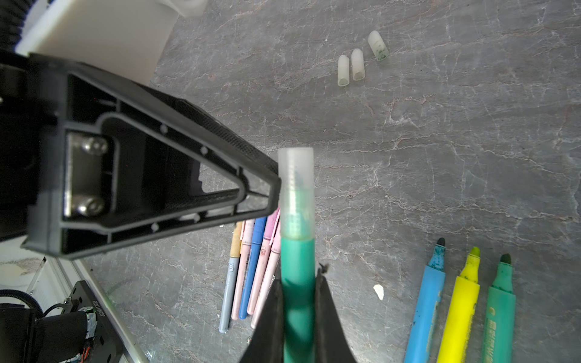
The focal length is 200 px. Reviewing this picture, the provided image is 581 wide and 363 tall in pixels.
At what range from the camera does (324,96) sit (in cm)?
28.8

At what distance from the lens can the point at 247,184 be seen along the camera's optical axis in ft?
0.283

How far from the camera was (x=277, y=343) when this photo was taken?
0.206 feet

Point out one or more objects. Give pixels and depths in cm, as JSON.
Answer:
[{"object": "small white chip", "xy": [378, 290], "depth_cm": 19.6}, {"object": "frosted cap", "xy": [297, 188], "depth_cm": 8.4}, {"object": "green pen", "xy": [299, 283], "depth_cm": 8.2}]

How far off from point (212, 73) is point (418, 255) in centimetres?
45.9

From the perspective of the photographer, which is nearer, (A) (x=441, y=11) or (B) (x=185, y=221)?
(B) (x=185, y=221)

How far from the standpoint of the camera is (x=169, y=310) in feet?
0.983

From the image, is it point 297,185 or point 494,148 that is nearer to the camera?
point 297,185

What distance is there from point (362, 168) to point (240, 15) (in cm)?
42.8

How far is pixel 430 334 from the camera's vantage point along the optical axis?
16.2cm

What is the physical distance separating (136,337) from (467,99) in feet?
1.723

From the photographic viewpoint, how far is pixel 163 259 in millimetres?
334

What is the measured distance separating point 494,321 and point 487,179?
0.348 ft

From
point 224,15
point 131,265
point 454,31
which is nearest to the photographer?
point 454,31

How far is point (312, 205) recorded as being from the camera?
8.7cm

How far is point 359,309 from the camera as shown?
0.199m

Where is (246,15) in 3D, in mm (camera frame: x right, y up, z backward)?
(-110, 314, -434)

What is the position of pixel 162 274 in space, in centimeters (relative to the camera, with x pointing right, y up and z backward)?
(-21.6, -14.9, -32.6)
